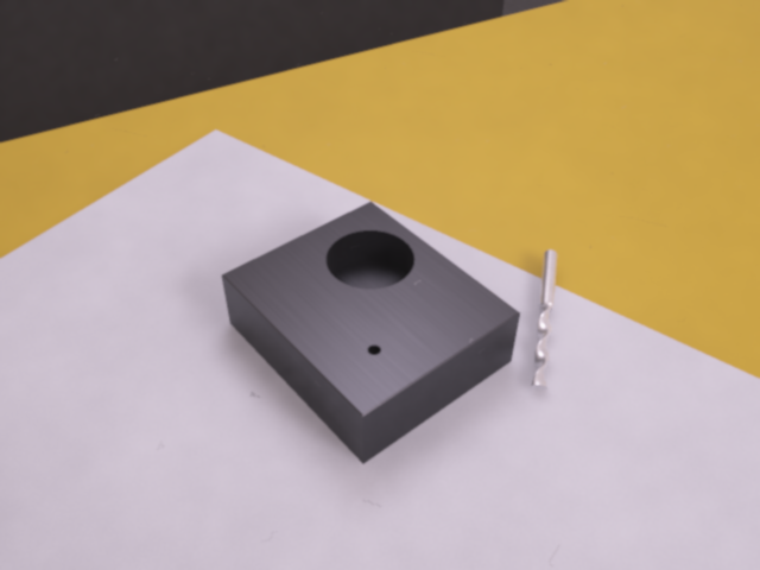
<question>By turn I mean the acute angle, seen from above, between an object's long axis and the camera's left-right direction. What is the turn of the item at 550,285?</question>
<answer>78°</answer>
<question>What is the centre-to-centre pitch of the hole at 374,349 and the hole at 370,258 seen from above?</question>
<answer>2 inches</answer>
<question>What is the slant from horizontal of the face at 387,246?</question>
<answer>90°</answer>
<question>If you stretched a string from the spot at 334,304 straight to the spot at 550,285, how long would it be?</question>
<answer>4 inches</answer>
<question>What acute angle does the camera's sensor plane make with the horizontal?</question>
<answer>47°</answer>
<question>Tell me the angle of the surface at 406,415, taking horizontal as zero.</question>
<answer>90°</answer>
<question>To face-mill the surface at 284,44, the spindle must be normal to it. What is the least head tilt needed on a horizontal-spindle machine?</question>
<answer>0°</answer>
